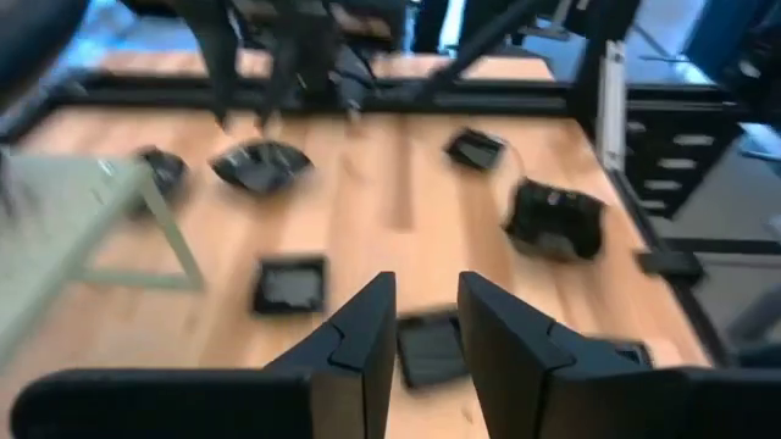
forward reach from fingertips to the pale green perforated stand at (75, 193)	5 inches.
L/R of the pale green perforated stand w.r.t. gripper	Left.
